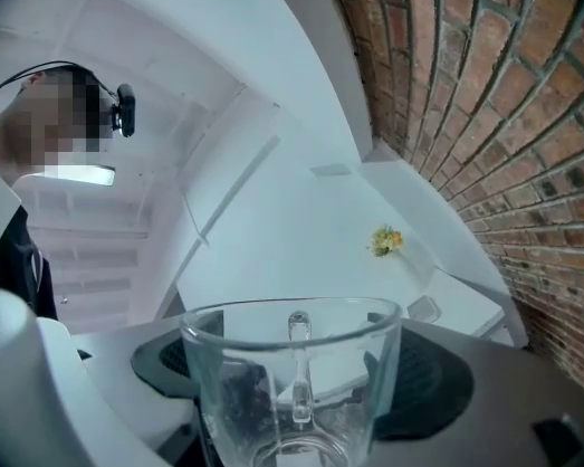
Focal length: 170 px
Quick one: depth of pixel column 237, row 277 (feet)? 4.6
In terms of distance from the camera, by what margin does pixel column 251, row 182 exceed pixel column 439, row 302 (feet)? 3.0
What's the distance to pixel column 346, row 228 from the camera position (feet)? 3.2
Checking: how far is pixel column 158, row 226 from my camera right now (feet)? 7.5
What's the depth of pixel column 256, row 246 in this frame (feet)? 4.3
